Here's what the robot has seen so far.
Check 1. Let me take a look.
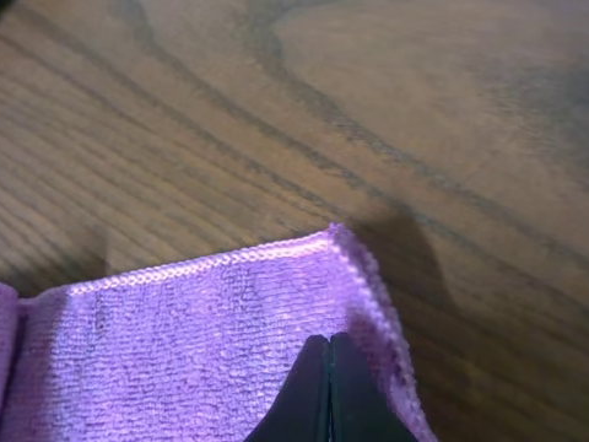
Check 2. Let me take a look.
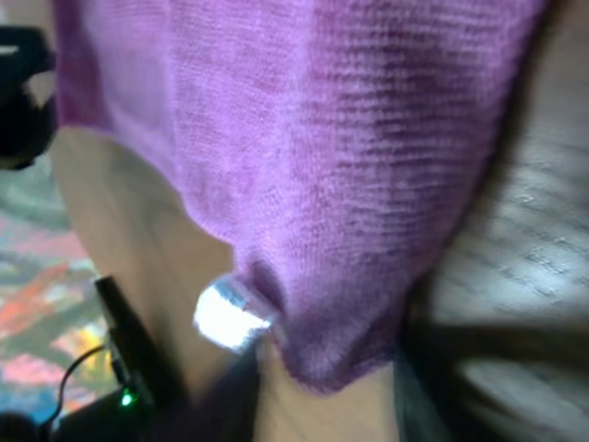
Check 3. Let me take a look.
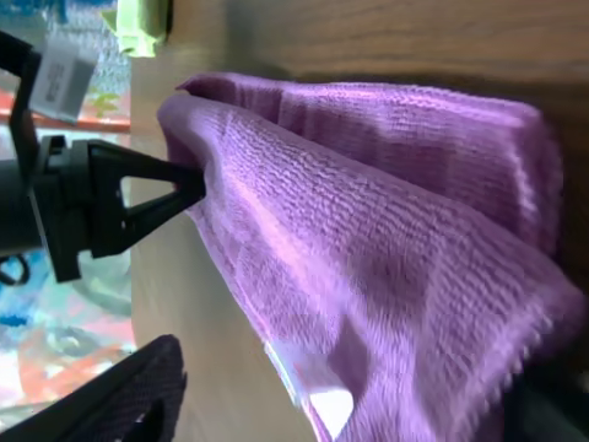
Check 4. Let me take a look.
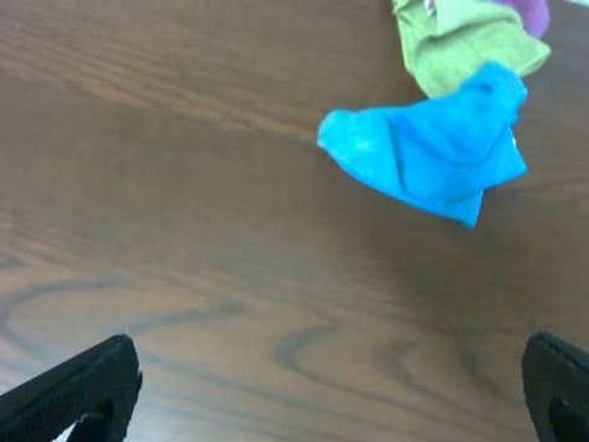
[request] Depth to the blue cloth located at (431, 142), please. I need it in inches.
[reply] About 15.9 inches.
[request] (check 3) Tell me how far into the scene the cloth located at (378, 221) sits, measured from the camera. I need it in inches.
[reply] About 3.8 inches.
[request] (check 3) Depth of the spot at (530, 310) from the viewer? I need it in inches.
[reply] About 2.5 inches.
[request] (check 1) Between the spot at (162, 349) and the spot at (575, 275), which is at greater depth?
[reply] The spot at (162, 349).
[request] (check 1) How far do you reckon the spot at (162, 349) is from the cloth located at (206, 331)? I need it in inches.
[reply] About 0.6 inches.
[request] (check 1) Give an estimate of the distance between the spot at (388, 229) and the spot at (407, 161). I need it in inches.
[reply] About 0.9 inches.
